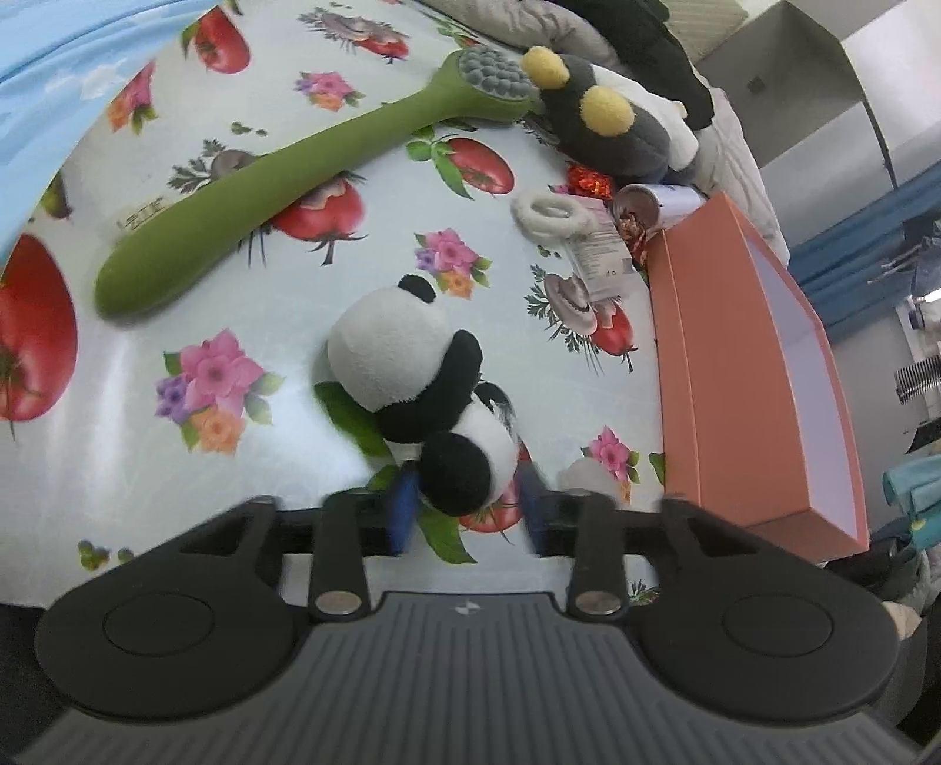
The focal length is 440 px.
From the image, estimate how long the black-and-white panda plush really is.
The estimated length of the black-and-white panda plush is 9.9 cm.
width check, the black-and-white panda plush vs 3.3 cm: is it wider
Yes.
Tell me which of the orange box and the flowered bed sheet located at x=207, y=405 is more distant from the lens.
Seen from the camera, of the orange box and the flowered bed sheet located at x=207, y=405 the further one is the orange box.
